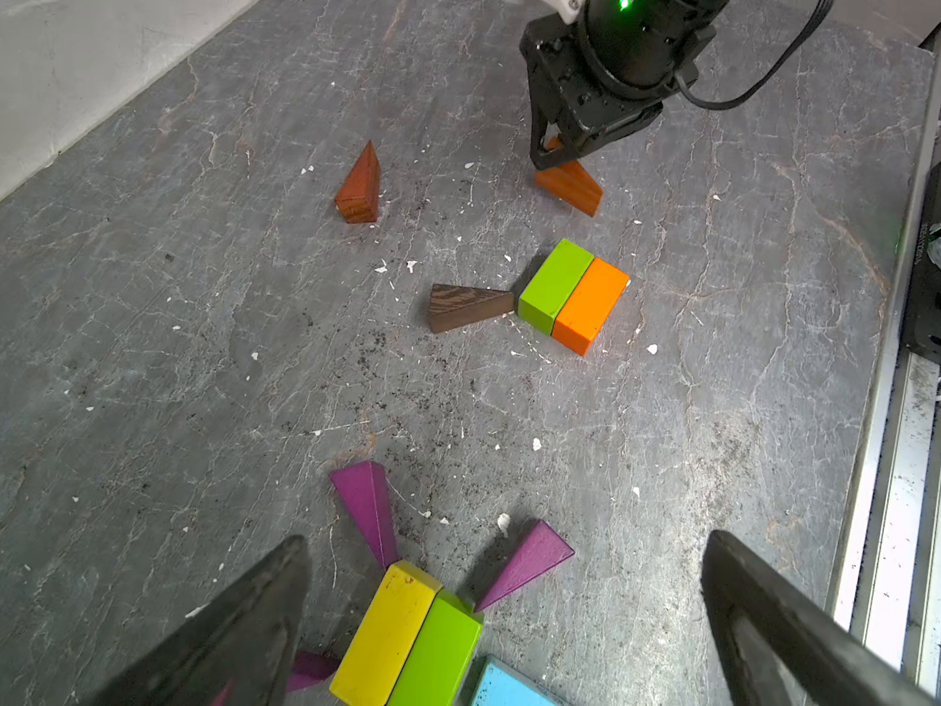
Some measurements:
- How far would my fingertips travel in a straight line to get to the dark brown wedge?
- 7.9 in.
